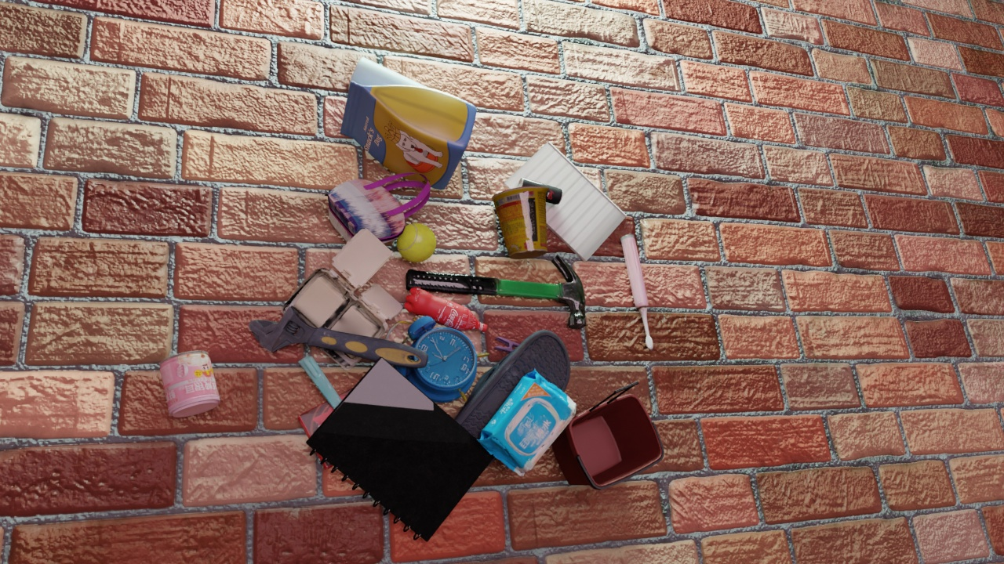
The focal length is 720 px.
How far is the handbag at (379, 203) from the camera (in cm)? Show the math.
Endpoints: (328, 208), (429, 195)
Real size ≈ 16.8 cm
Apparent size = √((429 − 328)² + (208 − 195)²) = 102 px
Depth = focal length × real size / apparent size = 720 × 16.8 / 102 = 118.6 cm
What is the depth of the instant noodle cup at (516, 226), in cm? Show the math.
Endpoints: (521, 186), (521, 258)
Real size ≈ 12.7 cm
Apparent size = 258 − 186 = 72 px
Depth = focal length × real size / apparent size = 720 × 12.7 / 72 = 127.0 cm
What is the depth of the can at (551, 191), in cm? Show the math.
Endpoints: (521, 183), (562, 197)
Real size ≈ 7.9 cm
Apparent size = √((562 − 521)² + (197 − 183)²) = 43 px
Depth = focal length × real size / apparent size = 720 × 7.9 / 43 = 132.3 cm
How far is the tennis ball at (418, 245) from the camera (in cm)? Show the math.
Endpoints: (395, 242), (436, 242)
Real size ≈ 6.8 cm
Apparent size = 436 − 395 = 41 px
Depth = focal length × real size / apparent size = 720 × 6.8 / 41 = 119.4 cm
